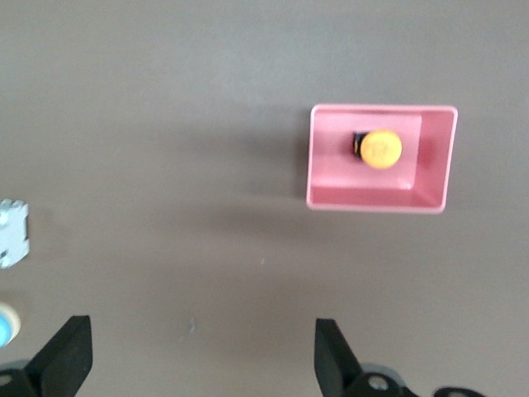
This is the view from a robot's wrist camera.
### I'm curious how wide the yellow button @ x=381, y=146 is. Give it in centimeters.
4.0 cm

